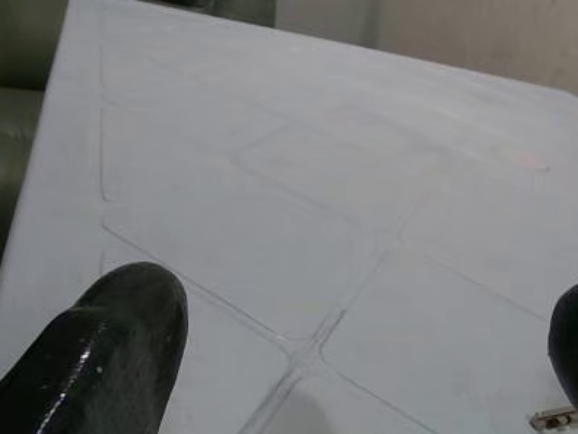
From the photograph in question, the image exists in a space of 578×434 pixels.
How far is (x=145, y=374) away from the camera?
0.274ft

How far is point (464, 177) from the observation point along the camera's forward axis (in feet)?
1.399

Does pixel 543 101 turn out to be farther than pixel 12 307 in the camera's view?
Yes

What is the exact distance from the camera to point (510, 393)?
0.205 meters

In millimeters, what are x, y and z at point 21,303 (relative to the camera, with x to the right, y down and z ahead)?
(-87, 29, 199)

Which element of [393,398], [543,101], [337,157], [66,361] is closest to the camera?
[66,361]

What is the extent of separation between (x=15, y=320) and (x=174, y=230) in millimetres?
85

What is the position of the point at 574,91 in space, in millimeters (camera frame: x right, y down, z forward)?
(501, -220, 1011)

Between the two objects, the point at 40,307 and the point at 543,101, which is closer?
the point at 40,307

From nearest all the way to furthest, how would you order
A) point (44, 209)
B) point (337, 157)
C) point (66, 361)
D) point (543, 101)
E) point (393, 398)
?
1. point (66, 361)
2. point (393, 398)
3. point (44, 209)
4. point (337, 157)
5. point (543, 101)

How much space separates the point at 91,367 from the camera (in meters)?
0.069

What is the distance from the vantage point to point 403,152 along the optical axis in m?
0.448

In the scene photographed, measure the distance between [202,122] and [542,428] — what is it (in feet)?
0.948

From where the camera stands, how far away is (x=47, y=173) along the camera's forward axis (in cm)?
28.5

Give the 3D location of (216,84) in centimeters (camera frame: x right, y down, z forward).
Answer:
(-5.8, -10.9, 50.0)

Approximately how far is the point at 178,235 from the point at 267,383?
9.5 centimetres

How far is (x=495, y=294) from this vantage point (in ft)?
0.892

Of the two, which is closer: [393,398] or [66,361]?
[66,361]

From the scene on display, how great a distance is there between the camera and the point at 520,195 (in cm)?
42.0

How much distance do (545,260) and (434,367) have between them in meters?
0.146

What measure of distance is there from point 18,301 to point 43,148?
13.1cm

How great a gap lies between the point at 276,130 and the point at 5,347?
0.901 ft

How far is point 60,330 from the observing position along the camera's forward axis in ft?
0.245
